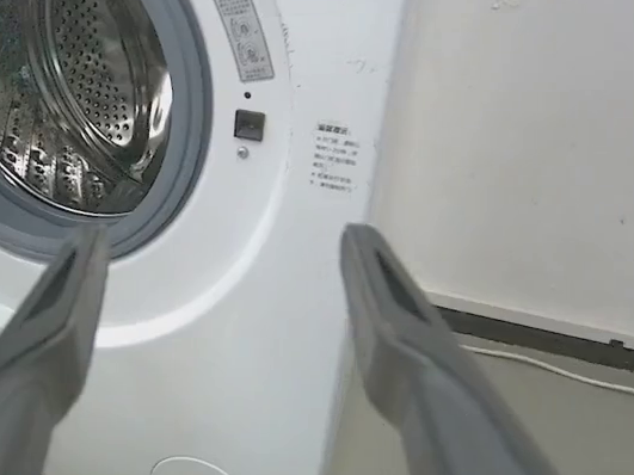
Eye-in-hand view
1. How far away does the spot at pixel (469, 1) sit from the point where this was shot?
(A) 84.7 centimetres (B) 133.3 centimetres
A
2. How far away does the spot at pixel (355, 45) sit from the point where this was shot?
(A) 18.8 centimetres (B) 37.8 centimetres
B
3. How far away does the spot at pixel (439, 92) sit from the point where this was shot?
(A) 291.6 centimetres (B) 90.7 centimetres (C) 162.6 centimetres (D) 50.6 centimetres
B
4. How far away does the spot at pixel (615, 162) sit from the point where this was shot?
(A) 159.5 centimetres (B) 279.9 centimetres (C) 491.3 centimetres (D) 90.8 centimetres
D
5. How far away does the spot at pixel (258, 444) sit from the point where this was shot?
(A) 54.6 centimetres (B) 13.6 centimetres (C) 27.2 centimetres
A
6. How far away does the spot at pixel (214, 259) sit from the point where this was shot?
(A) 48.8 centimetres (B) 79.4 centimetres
A
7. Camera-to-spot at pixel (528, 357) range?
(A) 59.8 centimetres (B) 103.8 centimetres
B
